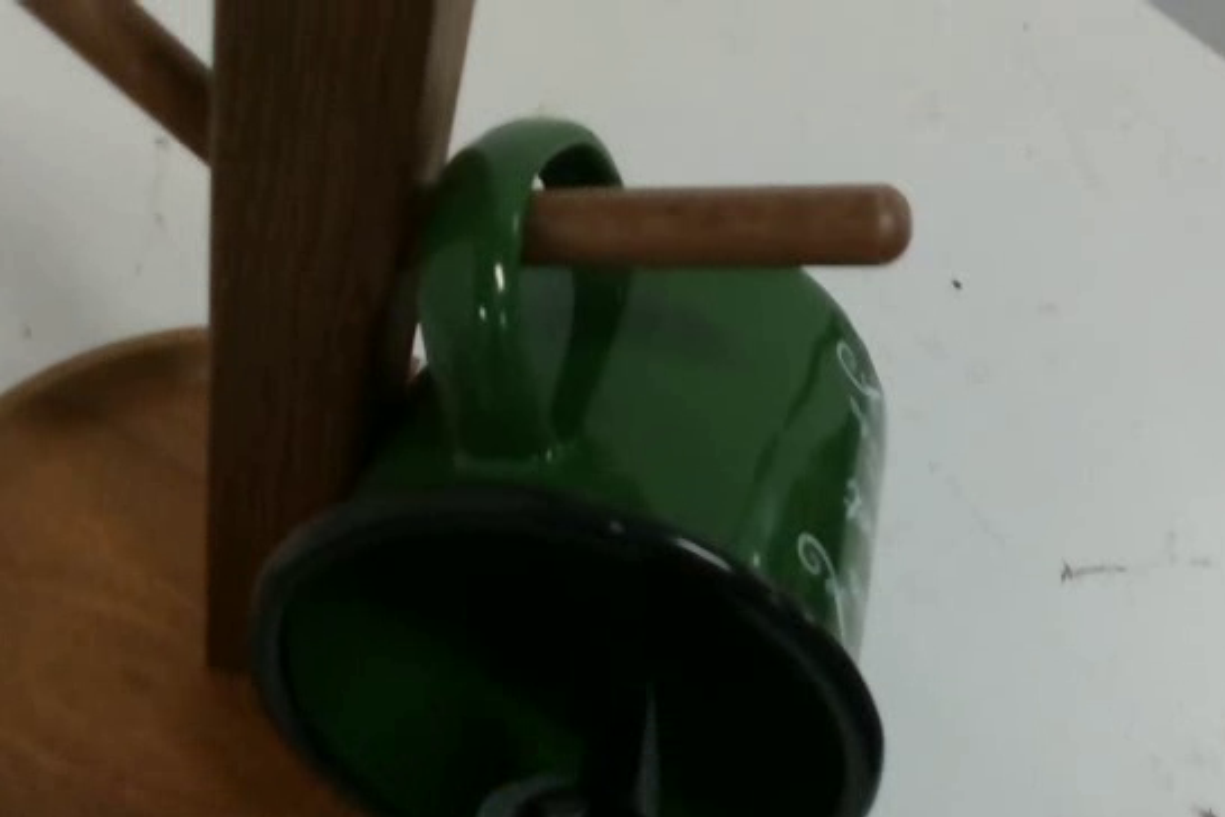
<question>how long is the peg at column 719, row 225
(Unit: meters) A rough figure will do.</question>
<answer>I'd guess 0.05 meters.</answer>
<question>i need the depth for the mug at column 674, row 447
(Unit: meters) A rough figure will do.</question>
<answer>0.17 meters or so.</answer>
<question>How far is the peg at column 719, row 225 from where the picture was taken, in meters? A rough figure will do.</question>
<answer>Looks like 0.16 meters.</answer>
